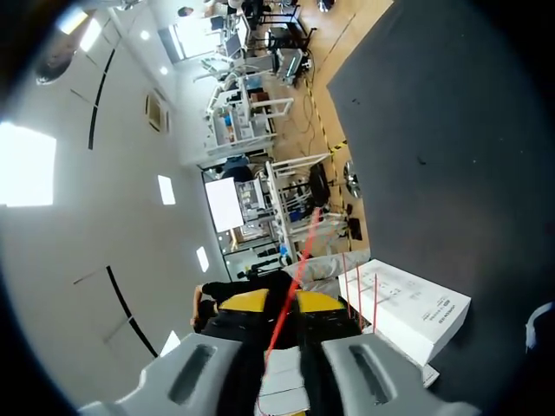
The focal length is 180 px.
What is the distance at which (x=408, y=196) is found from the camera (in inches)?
10.33

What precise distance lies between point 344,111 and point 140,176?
3.09 m

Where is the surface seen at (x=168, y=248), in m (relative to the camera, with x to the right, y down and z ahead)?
(-2.082, 0.662, 2.850)

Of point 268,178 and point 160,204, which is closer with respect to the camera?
point 268,178

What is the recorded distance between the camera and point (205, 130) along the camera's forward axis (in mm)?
4084

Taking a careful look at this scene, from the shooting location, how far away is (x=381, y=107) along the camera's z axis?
0.25 metres

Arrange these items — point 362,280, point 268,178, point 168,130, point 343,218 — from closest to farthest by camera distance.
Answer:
1. point 362,280
2. point 268,178
3. point 343,218
4. point 168,130

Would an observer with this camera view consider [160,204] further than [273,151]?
No

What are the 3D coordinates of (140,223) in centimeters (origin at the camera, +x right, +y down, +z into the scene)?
(-209.3, 16.2, 211.8)

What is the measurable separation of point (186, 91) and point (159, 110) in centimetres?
138.7

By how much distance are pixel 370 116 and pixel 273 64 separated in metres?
2.29

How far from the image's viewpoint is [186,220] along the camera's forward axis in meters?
4.03

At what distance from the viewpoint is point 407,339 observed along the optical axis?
0.545 ft

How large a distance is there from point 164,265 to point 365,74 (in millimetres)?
3344

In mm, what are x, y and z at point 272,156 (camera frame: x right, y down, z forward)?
(-260, -1549, 4912)

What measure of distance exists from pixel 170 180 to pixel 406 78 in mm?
4218

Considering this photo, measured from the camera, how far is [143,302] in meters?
1.64

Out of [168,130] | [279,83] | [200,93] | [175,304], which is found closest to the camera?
[175,304]

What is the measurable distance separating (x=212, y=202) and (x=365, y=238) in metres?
1.75

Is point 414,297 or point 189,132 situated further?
point 189,132

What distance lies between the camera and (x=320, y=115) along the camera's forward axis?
1.91m

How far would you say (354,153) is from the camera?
0.39m

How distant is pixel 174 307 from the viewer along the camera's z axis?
238.7 cm
